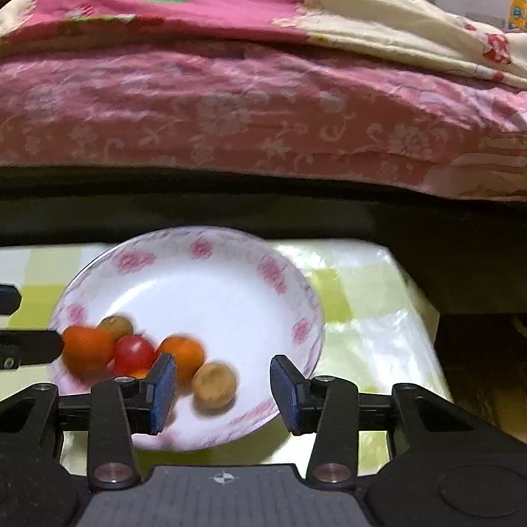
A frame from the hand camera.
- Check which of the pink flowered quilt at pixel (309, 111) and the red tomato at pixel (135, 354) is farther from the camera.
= pink flowered quilt
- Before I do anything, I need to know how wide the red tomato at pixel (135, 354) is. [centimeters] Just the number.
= 2.7
